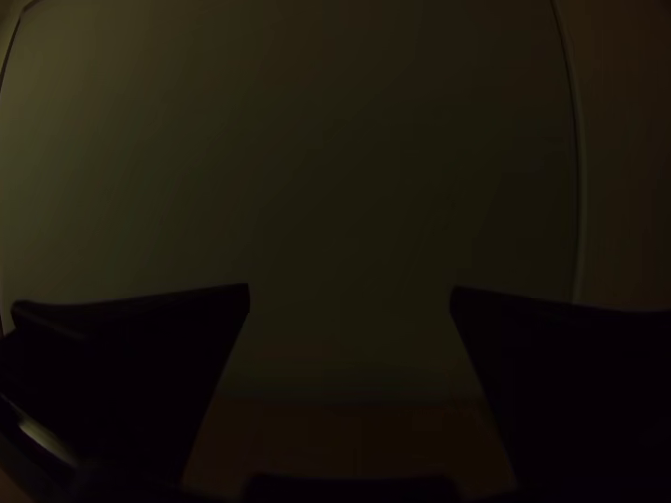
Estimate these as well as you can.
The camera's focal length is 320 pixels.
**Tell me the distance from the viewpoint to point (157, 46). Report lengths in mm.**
Around 208 millimetres.

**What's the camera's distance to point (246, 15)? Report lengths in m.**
Around 0.203 metres.

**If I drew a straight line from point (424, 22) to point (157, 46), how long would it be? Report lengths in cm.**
Around 23.2 centimetres.

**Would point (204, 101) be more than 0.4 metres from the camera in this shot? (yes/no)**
No.

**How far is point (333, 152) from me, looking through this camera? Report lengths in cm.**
Around 21.5 centimetres.

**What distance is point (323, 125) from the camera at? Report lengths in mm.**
Around 213 millimetres.

